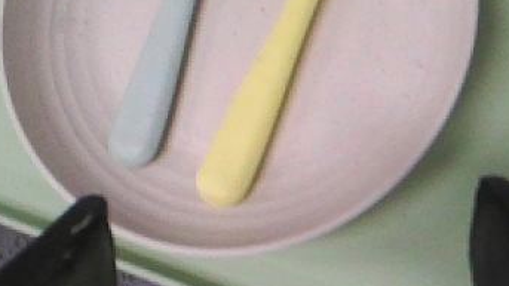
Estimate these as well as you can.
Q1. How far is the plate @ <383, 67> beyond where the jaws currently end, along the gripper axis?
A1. 0.179 m

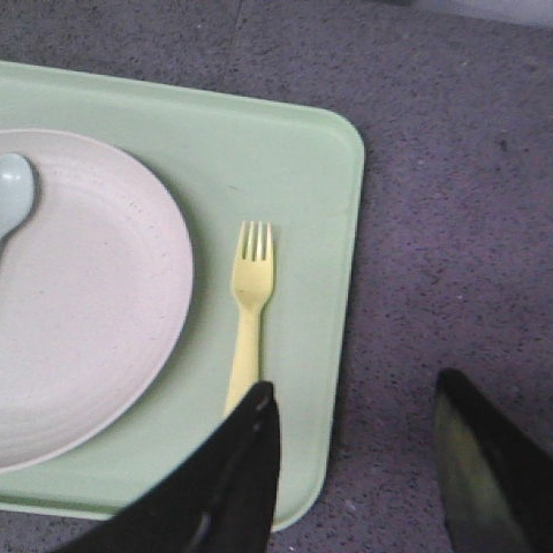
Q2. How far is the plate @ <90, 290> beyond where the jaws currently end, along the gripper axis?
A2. 0.215 m

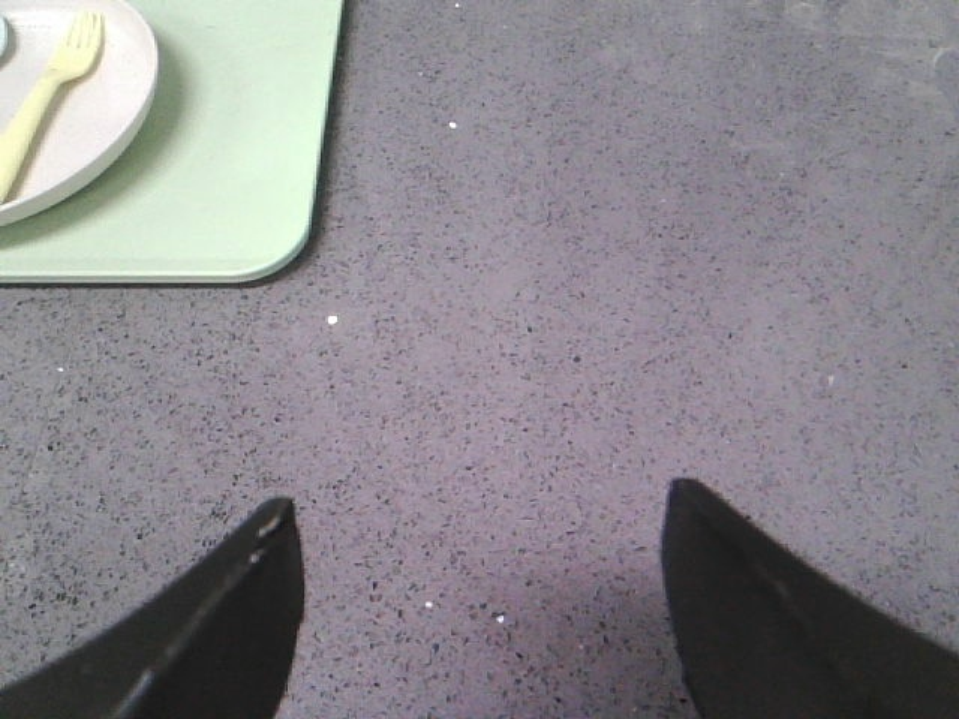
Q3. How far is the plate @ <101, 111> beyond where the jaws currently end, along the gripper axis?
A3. 0.346 m

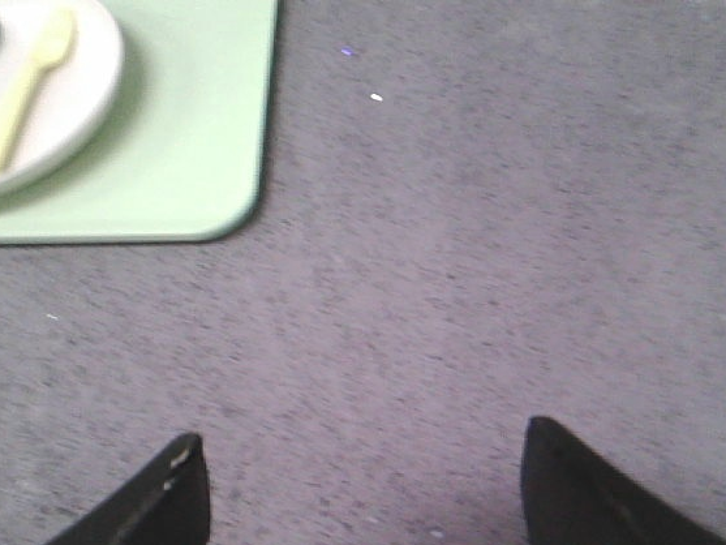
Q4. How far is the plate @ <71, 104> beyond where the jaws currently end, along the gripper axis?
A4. 0.346 m

